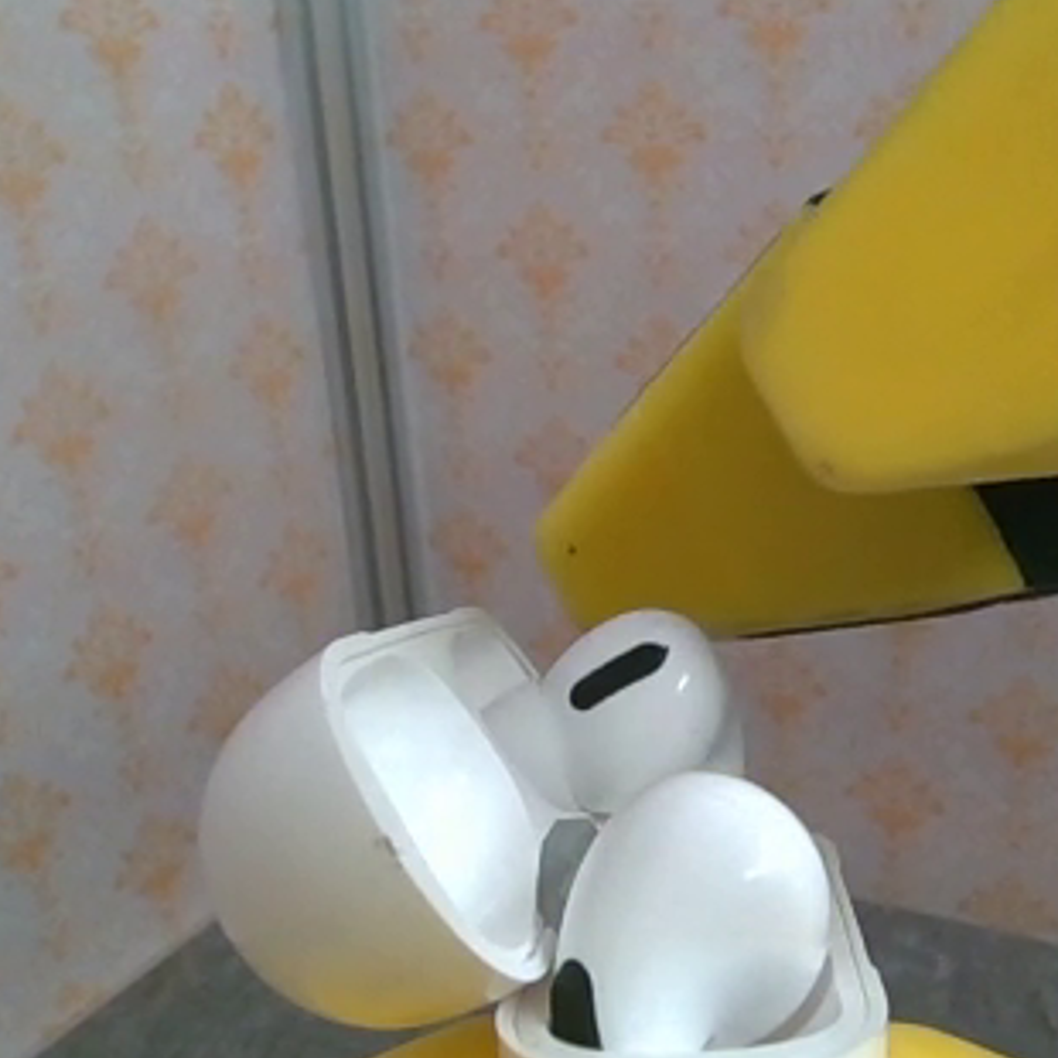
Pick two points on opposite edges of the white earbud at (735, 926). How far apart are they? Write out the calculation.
Real size ≈ 1.5 cm
Edges: (571, 894), (829, 945)
Apparent size = √((829 - 571)² + (945 - 894)²) = 263 px
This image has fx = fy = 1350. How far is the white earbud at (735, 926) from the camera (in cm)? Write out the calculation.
Depth = focal length · real size / apparent size = 1350 · 1.5 / 263 = 7.7 cm
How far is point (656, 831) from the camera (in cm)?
7.8
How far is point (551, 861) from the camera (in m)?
0.09
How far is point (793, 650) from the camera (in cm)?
77.2
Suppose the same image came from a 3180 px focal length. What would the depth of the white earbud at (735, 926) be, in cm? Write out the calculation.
Depth = focal length · real size / apparent size = 3180 · 1.5 / 263 = 18.1 cm
